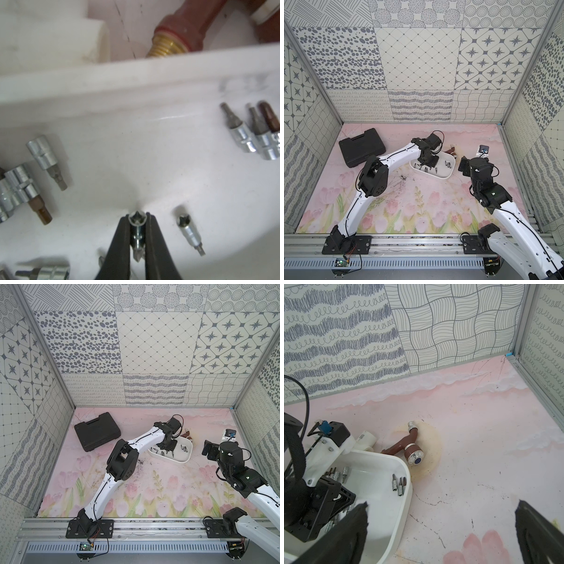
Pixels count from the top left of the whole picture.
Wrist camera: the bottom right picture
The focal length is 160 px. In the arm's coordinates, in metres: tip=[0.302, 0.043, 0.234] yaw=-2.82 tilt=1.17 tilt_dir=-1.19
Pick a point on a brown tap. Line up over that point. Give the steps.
Brown tap: at (409, 446)
Spot straight below the gripper: (457, 544)
Error right in the image ≈ -0.091 m
Error up in the image ≈ 0.159 m
Image right, in the arm's axes = (cos(yaw), sin(yaw)) = (cos(-2.82), sin(-2.82)) = (-0.949, -0.316)
Image up, in the arm's axes = (-sin(yaw), cos(yaw)) = (0.316, -0.949)
Move = error right × image right + error up × image up = -0.091 × (-0.949, -0.316) + 0.159 × (0.316, -0.949) = (0.137, -0.122) m
Goal = tip + move = (0.302, 0.043) + (0.137, -0.122) = (0.439, -0.079) m
Length of the move = √(0.137² + (-0.122)²) = 0.183 m
Lined up before moving (within 0.02 m)? 0.183 ≥ 0.02, so no
